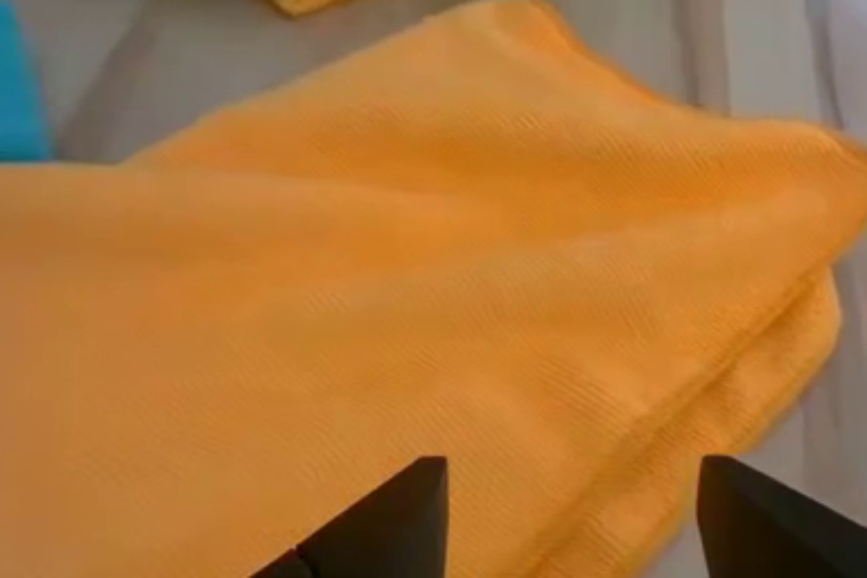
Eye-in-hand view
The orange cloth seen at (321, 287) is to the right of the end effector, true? no
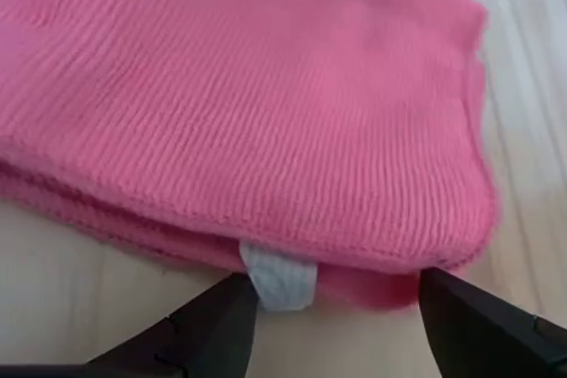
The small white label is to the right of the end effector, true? no
